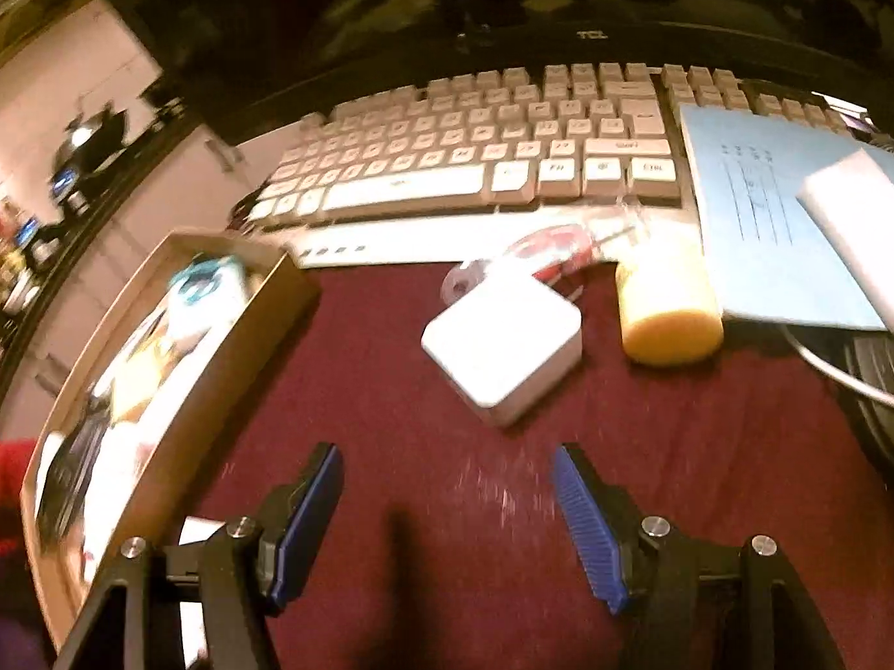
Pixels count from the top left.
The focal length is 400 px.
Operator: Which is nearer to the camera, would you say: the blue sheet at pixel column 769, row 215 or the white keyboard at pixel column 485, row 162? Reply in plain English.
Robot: The blue sheet is the nearer one.
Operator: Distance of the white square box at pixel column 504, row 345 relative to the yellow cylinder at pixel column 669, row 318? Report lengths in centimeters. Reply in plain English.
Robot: Somewhere around 6.0 cm.
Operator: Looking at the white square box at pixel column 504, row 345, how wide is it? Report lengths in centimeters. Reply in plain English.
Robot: Somewhere near 5.2 cm.
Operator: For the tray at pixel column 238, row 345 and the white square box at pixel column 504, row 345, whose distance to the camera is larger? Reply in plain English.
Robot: The tray is further away.
